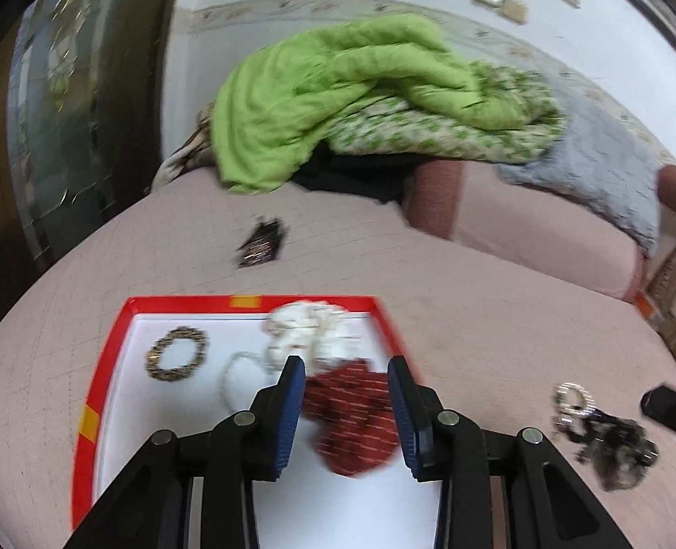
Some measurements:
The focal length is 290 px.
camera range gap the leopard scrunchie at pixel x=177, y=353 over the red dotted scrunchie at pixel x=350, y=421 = 0.049 metres
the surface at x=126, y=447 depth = 0.136 metres
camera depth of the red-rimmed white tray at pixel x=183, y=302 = 0.247 metres
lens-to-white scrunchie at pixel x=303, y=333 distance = 0.235 metres
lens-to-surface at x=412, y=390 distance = 0.085 metres
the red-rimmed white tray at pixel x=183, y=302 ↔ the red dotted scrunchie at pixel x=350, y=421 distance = 0.190 metres
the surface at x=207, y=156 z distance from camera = 0.600 metres
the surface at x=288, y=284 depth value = 0.339 metres
